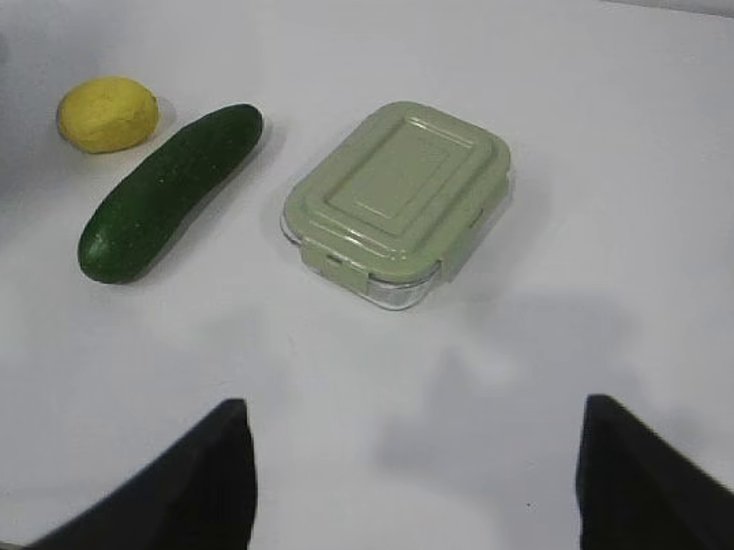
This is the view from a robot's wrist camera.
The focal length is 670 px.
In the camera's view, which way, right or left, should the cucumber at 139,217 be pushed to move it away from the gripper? left
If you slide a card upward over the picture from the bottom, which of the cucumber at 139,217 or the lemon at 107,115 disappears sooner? the cucumber
